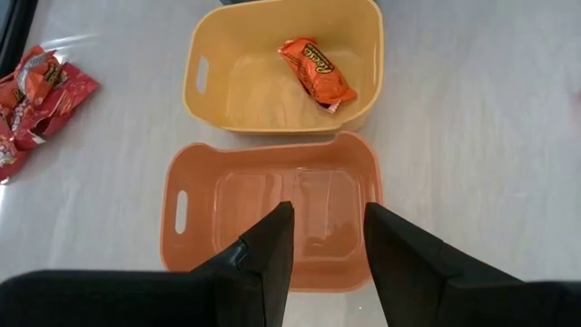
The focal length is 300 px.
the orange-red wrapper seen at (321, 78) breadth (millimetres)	30
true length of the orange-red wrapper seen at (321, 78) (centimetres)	7.1
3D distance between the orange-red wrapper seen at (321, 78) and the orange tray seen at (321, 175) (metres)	0.083
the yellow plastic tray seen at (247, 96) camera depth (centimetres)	28.4
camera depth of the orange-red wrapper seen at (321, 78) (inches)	9.9
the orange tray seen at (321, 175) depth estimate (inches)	9.9
